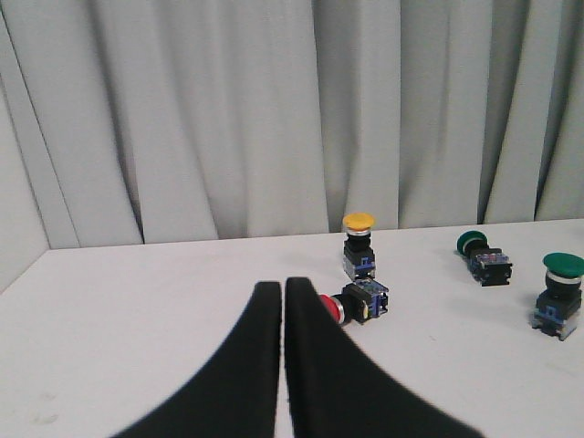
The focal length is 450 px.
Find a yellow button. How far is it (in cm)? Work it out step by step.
Location: (356, 221)
Endpoints: (343, 221), (374, 221)
Size in pixels = 374 - 343 = 31 px
Actual size ≈ 3.6 cm
Depth = focal length * actual size / size in pixels = 450 * 3.6 / 31 = 52.3 cm
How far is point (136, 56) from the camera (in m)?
0.585
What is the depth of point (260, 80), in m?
0.595
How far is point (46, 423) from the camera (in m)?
0.374
